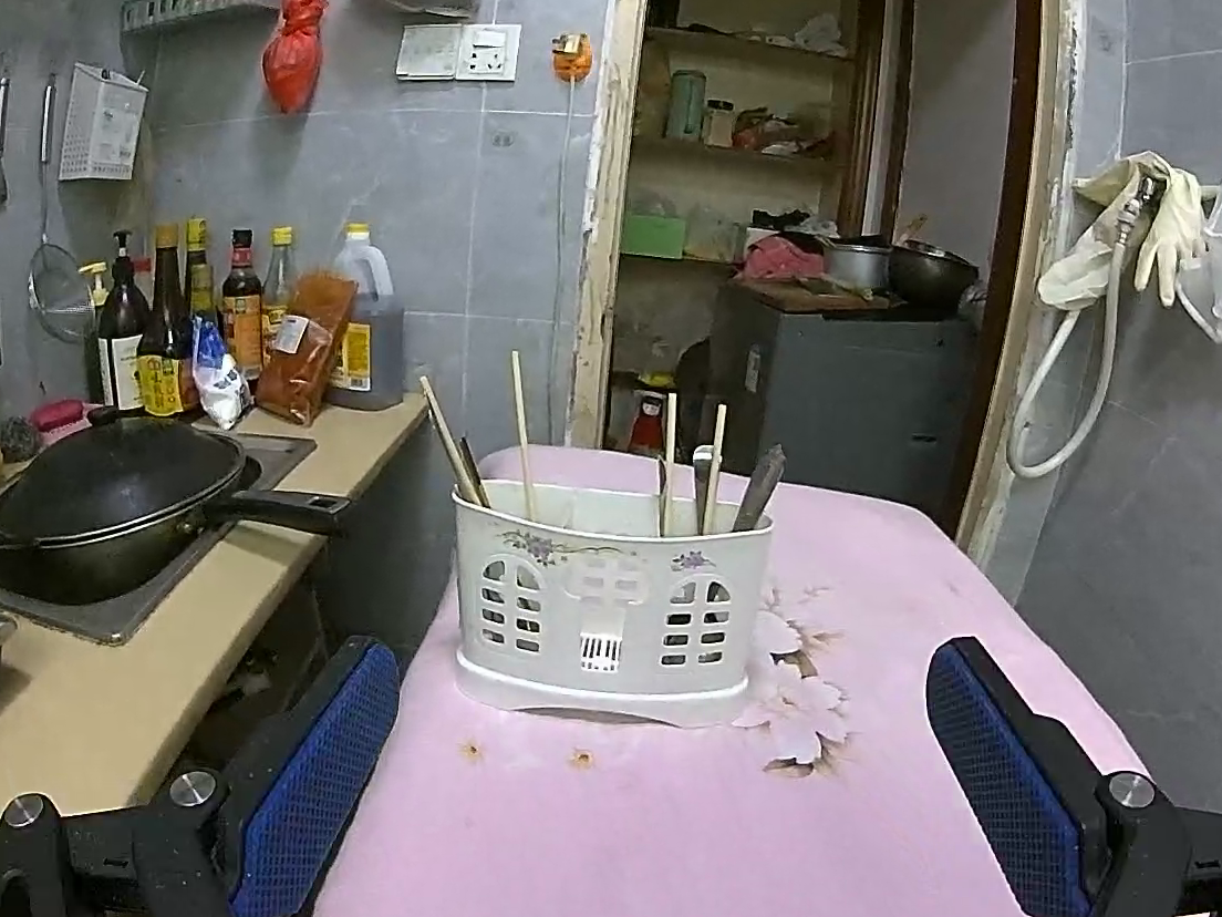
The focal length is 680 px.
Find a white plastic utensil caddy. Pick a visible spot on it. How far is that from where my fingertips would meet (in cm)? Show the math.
Where the fingertips would meet: pixel (654, 634), depth ≈ 13.1 cm
White plastic utensil caddy: pixel (581, 611), depth ≈ 37.2 cm
Ahead = object depth − fingertip depth = 37.2 − 13.1 = 24.1 cm
Right of the fingertips ≈ -4.1 cm
Down from the fingertips ≈ 5.1 cm
Straight-line distance = √(ahead² + right² + down²) = √(24.1² + (-4.1)² + 5.1²) = 25.0 cm
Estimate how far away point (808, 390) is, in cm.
138.8
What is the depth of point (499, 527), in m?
0.367
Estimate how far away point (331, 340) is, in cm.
80.8
